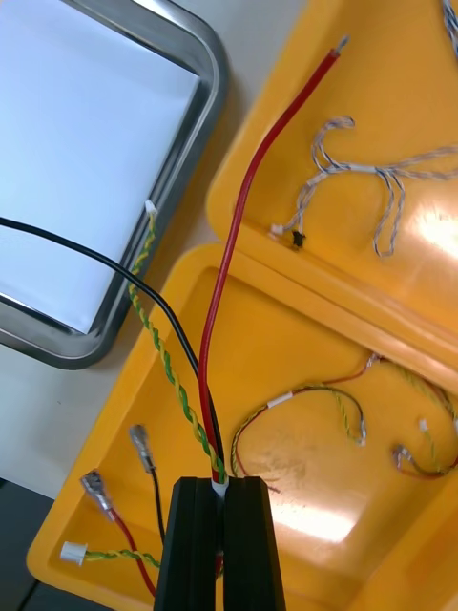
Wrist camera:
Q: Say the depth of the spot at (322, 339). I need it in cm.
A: Roughly 31.6 centimeters
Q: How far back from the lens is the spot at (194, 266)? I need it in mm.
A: Roughly 232 millimeters
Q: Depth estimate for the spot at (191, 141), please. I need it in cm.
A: Roughly 24.5 centimeters
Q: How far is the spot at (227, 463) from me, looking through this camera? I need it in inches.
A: Roughly 13.6 inches
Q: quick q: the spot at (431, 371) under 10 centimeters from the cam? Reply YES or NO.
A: NO
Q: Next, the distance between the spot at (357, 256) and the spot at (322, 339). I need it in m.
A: Roughly 0.073 meters
